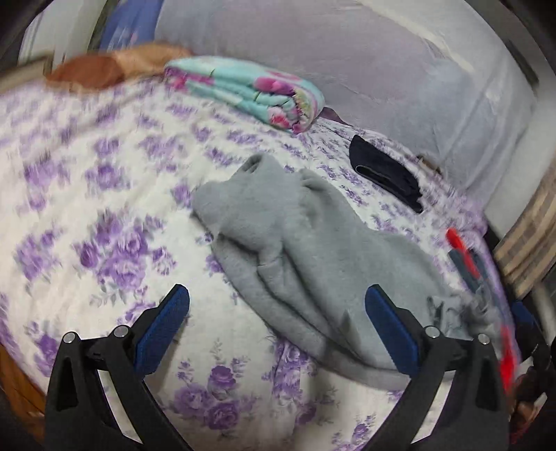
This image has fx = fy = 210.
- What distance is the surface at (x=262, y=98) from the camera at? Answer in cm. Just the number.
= 45.0
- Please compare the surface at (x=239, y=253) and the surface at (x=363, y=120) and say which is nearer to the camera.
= surface at (x=239, y=253)
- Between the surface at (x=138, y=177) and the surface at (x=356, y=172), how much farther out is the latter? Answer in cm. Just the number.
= 35.8
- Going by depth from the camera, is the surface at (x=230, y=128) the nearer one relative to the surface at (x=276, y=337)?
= No.
